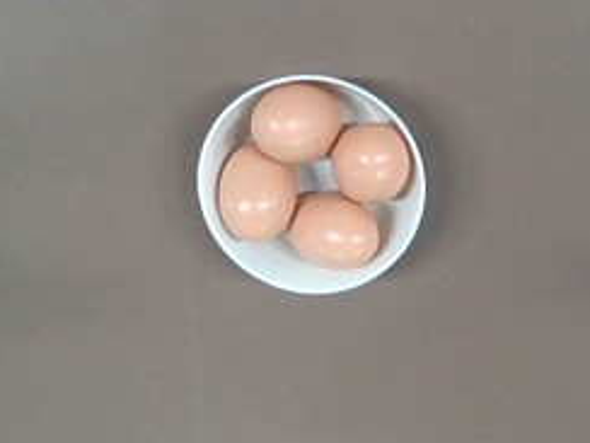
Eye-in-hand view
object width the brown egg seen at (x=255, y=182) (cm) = 4
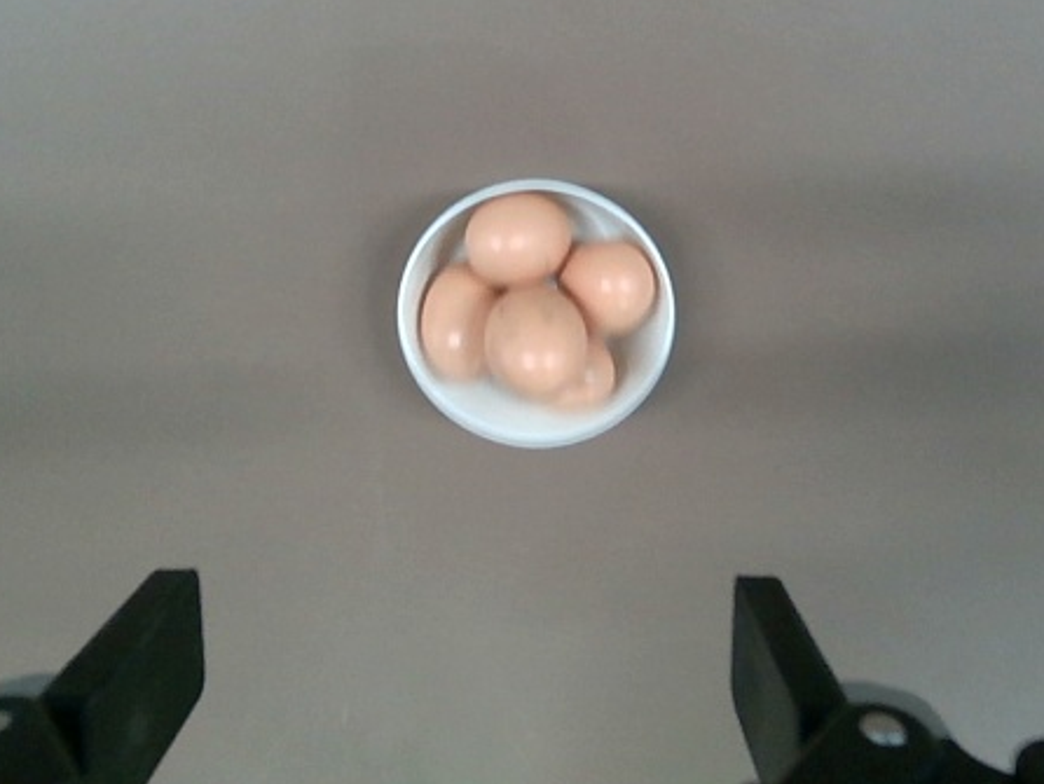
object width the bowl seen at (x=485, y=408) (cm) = 12
